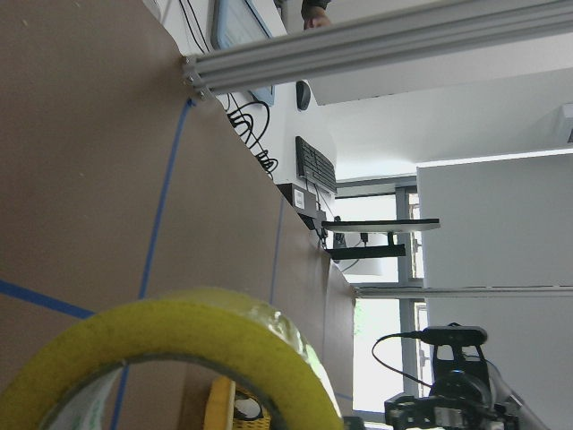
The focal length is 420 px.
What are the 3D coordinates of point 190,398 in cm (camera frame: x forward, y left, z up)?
(59.6, 13.8, -26.0)

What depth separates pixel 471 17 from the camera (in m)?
0.496

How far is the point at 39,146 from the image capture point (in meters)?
0.398

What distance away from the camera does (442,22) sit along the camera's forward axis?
0.506 meters

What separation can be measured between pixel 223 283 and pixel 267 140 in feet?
1.890

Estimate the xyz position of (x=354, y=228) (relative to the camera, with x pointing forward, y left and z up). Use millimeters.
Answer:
(1236, -201, -36)

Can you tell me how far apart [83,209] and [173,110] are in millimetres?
219

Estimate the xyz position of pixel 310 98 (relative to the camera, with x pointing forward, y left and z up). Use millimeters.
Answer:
(1621, -93, 460)

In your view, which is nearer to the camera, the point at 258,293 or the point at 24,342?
the point at 24,342

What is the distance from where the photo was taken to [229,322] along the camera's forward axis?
0.379 feet

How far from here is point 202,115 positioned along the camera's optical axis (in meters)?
0.672

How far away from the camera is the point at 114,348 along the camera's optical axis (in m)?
0.116

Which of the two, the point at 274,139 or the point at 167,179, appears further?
the point at 274,139

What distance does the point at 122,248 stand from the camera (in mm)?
490

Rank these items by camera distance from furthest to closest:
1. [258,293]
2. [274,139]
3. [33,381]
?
[274,139], [258,293], [33,381]

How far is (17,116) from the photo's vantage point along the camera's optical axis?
14.87 inches

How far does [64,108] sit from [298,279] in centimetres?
73.1

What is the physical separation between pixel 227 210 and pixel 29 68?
0.396m

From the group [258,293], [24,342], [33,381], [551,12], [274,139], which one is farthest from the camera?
[274,139]

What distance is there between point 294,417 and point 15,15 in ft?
1.436

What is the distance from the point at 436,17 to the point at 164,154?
39.0 cm

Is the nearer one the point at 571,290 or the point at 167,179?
the point at 167,179

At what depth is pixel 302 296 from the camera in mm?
1074
